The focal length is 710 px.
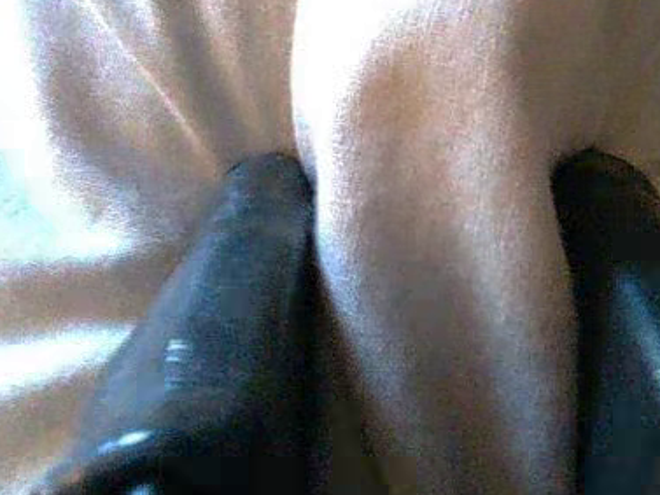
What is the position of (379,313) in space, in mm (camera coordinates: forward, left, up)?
(65, -5, -6)

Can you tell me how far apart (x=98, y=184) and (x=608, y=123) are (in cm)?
6.2

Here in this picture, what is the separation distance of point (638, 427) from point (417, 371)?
20 millimetres

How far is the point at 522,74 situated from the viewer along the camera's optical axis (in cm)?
6.2

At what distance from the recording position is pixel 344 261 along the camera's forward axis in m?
0.065

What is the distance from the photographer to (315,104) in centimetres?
6.7

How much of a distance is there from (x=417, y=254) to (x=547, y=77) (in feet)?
0.070

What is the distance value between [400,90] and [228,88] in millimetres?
30

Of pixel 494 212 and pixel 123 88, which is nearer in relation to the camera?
pixel 494 212

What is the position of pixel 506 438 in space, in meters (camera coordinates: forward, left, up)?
(0.064, -0.016, -0.017)

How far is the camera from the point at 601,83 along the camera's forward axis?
7.3 cm

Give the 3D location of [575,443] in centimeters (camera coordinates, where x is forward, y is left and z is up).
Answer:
(6.2, -2.2, -1.8)

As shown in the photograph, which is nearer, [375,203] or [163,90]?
[375,203]

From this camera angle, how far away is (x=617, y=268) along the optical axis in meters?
0.059

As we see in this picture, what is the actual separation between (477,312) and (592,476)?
0.69 inches

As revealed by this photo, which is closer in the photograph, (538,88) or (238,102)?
(538,88)

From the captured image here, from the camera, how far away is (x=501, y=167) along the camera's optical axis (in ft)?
0.201

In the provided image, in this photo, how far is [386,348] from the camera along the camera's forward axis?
0.065 m

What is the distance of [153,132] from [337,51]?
0.033m

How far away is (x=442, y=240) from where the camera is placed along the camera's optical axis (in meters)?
0.063

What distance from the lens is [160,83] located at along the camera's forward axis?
0.288 feet
